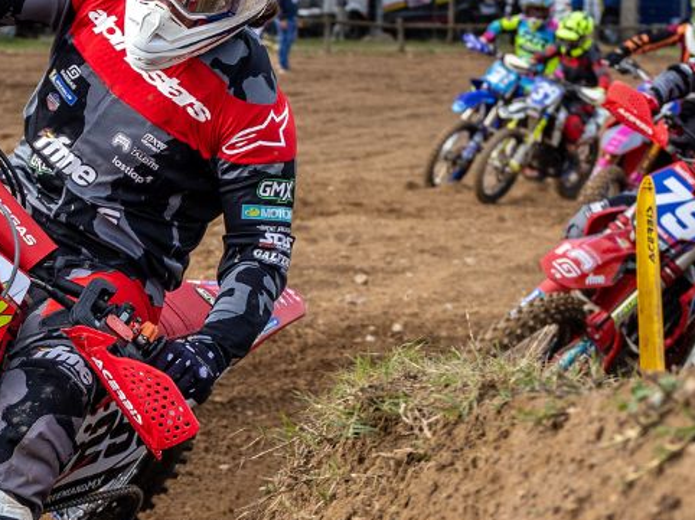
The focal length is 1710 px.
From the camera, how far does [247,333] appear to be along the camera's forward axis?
13.8ft

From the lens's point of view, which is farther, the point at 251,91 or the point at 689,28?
the point at 689,28

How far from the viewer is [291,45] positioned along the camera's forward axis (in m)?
30.9

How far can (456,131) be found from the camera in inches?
579

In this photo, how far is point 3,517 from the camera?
387 cm

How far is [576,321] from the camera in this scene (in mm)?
6999

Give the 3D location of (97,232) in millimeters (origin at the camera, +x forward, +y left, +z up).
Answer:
(4418, 648, 72)

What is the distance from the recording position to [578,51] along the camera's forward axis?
601 inches

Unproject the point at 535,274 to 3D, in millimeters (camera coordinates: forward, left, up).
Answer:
(11011, -1178, -94)

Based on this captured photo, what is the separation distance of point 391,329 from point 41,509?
4830mm

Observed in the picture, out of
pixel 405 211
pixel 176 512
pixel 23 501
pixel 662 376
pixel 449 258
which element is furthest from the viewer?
pixel 405 211

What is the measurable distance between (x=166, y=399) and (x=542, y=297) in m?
3.41

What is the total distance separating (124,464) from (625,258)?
284cm

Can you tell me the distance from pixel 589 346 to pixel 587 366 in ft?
3.94

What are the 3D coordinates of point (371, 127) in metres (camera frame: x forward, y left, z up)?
(19.67, -0.26, 1.50)

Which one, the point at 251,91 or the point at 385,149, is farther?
the point at 385,149

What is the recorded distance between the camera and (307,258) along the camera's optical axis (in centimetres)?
1071

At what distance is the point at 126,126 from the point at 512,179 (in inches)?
407

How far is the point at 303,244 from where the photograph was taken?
11316mm

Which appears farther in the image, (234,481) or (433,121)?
(433,121)

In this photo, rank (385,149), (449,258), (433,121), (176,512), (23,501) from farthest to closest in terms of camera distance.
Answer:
1. (433,121)
2. (385,149)
3. (449,258)
4. (176,512)
5. (23,501)

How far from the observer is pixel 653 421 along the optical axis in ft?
9.96

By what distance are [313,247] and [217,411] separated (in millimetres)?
4152
